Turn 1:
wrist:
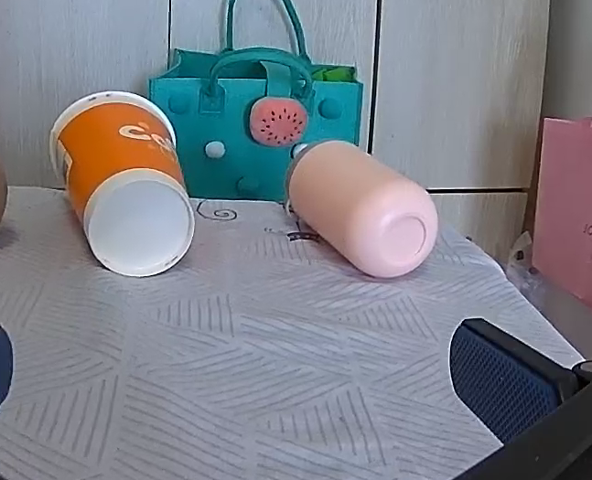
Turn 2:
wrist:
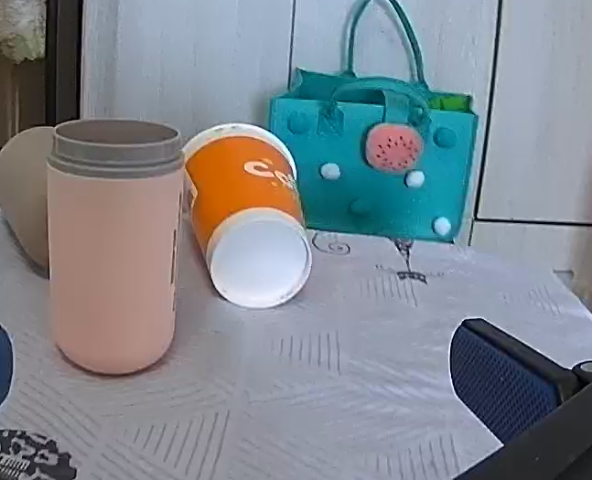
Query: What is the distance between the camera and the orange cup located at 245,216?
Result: 38.3 cm
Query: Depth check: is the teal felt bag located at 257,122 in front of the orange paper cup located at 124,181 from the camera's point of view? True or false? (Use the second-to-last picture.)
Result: False
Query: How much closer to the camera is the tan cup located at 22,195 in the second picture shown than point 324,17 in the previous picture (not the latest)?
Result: 70.0 cm
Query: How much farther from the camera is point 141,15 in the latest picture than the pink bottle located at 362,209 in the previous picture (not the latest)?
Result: 67.7 cm
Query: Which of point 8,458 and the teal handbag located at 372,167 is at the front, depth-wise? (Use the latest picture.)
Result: Point 8,458
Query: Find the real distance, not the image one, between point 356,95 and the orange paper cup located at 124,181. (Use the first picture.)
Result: 63.7 cm
